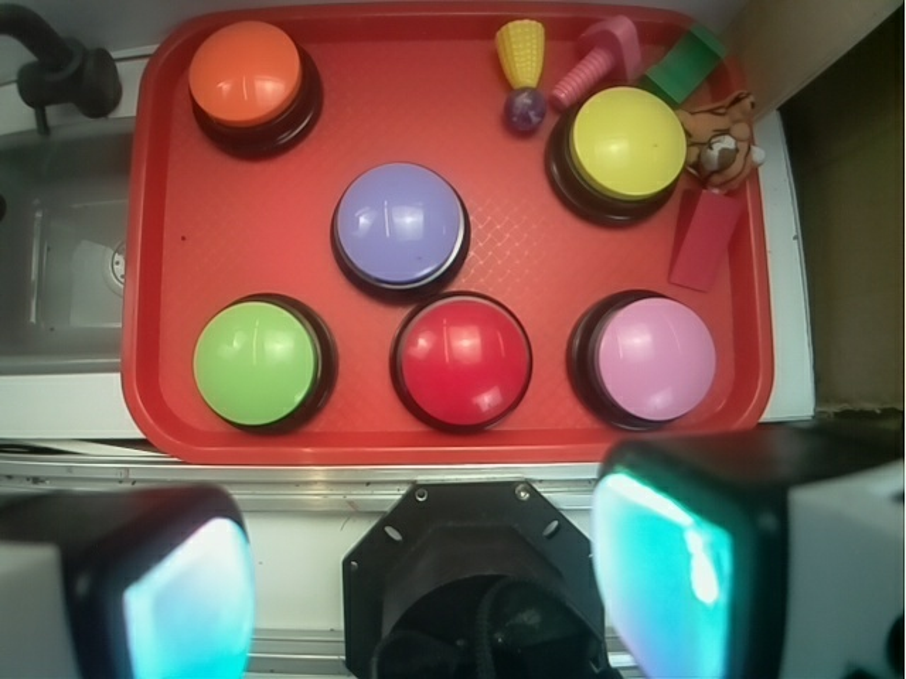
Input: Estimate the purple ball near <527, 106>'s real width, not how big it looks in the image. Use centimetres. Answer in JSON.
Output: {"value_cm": 2.5}
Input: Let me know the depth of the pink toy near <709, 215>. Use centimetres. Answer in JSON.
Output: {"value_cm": 29.3}
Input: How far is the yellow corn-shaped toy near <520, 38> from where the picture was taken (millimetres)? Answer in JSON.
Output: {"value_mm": 286}
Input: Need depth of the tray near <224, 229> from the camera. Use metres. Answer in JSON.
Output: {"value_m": 0.305}
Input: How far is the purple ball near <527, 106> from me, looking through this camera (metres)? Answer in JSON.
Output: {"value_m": 0.284}
